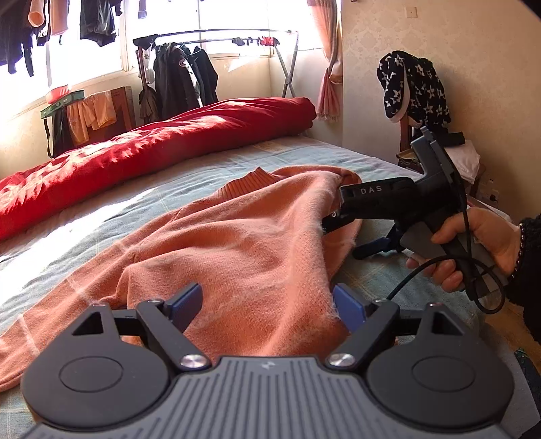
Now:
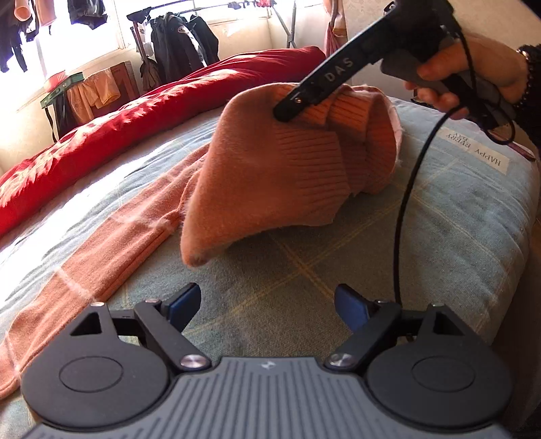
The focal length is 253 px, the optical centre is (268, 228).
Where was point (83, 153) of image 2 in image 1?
[70, 185]
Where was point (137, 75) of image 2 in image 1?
[136, 102]
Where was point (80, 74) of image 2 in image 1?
[81, 92]
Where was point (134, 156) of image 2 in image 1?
[117, 198]
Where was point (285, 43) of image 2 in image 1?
[282, 84]
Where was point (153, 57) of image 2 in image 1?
[152, 86]
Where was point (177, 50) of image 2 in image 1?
[175, 83]
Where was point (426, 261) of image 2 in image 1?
hidden
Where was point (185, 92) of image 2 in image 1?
[172, 137]
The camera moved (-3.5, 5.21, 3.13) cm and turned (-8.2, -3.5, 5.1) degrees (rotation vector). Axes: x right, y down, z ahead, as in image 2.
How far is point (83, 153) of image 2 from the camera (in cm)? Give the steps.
Same point in image 1: (70, 185)
Lens distortion: too large to triangulate
Estimated depth ~ 52.1 cm
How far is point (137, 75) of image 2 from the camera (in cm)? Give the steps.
Same point in image 1: (136, 102)
Lens distortion: too large to triangulate
Estimated depth ~ 152.3 cm
